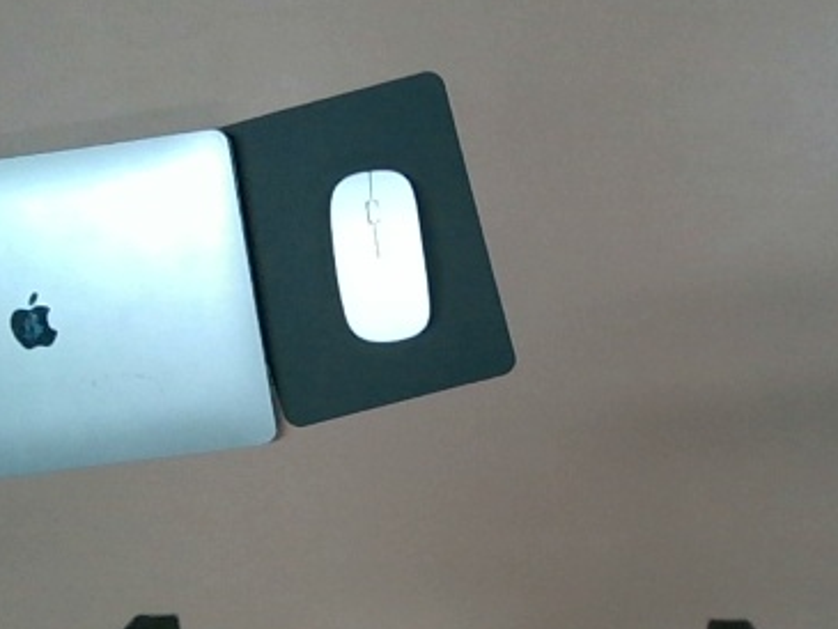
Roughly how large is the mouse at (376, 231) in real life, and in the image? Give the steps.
Actual size ≈ 11.3 cm
Edges: (369, 170), (389, 341)
Size in the image = sqrt((389 - 369)^2 + (341 - 170)^2) = 172 px
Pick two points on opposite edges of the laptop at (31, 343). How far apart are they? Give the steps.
Actual size ≈ 20.8 cm
Edges: (6, 160), (49, 469)
Size in the image = sqrt((49 - 6)^2 + (469 - 160)^2) = 312 px
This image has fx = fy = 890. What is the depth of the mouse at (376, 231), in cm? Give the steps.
Depth = focal length * actual size / size in the image = 890 * 11.3 / 172 = 58.5 cm
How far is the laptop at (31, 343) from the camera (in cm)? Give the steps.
Depth = focal length * actual size / size in the image = 890 * 20.8 / 312 = 59.3 cm
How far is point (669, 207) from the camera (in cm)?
60.1
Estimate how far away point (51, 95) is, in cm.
58.5
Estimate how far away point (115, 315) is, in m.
0.589
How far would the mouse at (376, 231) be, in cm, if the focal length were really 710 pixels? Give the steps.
Depth = focal length * actual size / size in the image = 710 * 11.3 / 172 = 46.6 cm
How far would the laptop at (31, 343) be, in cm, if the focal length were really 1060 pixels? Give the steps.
Depth = focal length * actual size / size in the image = 1060 * 20.8 / 312 = 70.7 cm
